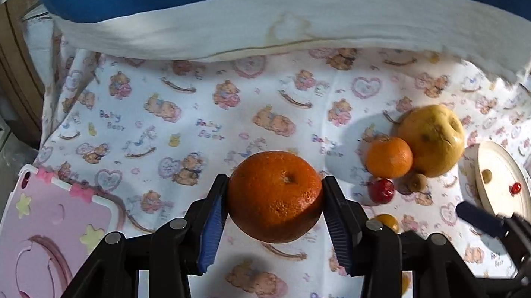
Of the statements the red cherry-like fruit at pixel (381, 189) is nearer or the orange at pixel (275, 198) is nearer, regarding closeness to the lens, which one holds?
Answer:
the orange is nearer
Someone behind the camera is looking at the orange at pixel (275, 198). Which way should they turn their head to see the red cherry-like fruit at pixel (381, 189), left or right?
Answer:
right
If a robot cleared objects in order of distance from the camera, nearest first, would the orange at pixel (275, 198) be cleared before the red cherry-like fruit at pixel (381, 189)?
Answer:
yes
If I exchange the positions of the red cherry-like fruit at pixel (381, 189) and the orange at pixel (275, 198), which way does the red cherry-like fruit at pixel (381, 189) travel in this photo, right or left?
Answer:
left
